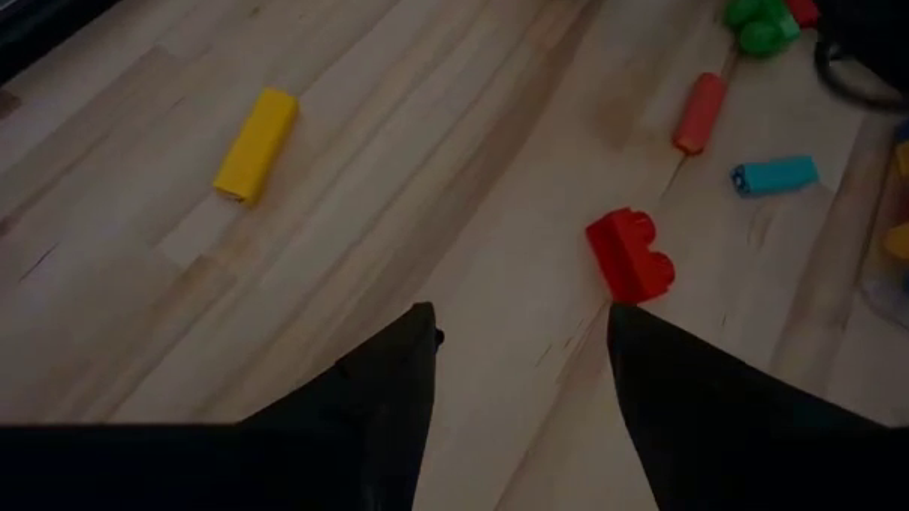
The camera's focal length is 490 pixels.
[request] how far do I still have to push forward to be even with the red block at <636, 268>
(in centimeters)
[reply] 20.0 centimeters
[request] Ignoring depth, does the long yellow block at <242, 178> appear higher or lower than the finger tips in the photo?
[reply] Higher
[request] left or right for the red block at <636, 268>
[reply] Right
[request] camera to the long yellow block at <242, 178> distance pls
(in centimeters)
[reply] 29.3 centimeters
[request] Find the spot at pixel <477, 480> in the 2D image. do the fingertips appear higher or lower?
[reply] Higher
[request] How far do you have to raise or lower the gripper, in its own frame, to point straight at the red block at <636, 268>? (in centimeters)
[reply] Down 6.9 centimeters
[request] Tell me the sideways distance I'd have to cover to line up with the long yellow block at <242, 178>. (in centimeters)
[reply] Left 15.7 centimeters
